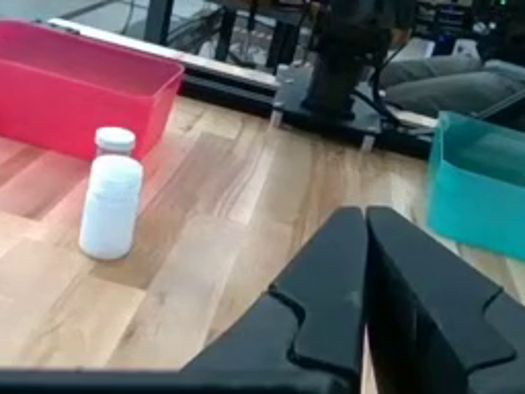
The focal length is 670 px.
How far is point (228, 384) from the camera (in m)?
0.04
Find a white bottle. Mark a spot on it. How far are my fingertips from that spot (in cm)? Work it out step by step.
Where the fingertips would meet: at (375, 240), depth ≈ 11.0 cm
White bottle: at (115, 171), depth ≈ 42.2 cm
Ahead = object depth - fingertip depth = 42.2 - 11.0 = 31.2 cm
Right of the fingertips ≈ -13.6 cm
Down from the fingertips ≈ 1.1 cm
Total distance = √(ahead² + right² + down²) = √(31.2² + (-13.6)² + 1.1²) = 34.1 cm
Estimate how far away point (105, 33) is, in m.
0.88
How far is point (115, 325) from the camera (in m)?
0.38
